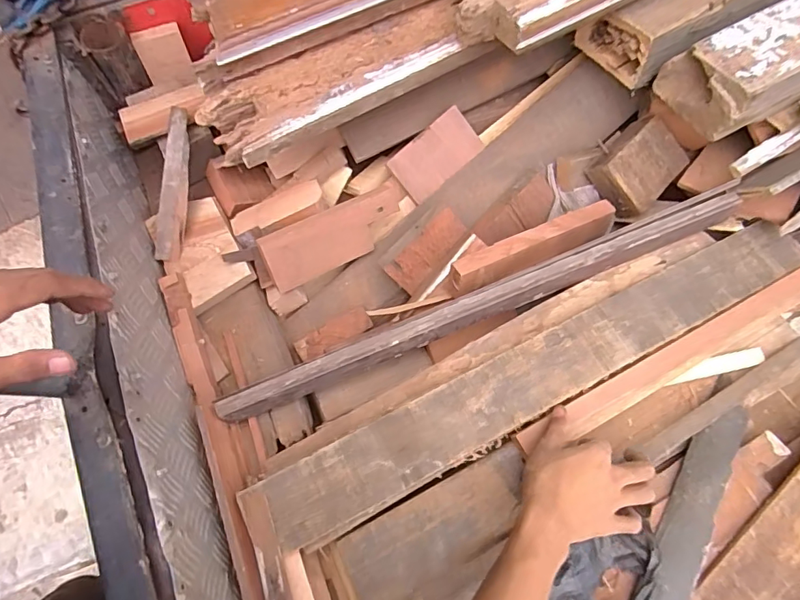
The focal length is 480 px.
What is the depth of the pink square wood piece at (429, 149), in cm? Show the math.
Opposite edges: (400, 184), (470, 125)
Real size ≈ 13.0 cm
Apparent size = sqrt((470 - 400)^2 + (184 - 125)^2) = 92 px
Distance from the camera = focal length * real size / apparent size = 480 * 13.0 / 92 = 67.8 cm
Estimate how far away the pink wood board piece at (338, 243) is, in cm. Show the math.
Opposite edges: (262, 258), (402, 198)
Real size ≈ 20.5 cm
Apparent size = sqrt((402 - 262)^2 + (258 - 198)^2) = 152 px
Distance from the camera = focal length * real size / apparent size = 480 * 20.5 / 152 = 64.7 cm
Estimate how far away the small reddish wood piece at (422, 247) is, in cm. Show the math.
Opposite edges: (392, 279), (461, 221)
Real size ≈ 12.4 cm
Apparent size = sqrt((461 - 392)^2 + (279 - 221)^2) = 90 px
Distance from the camera = focal length * real size / apparent size = 480 * 12.4 / 90 = 66.1 cm
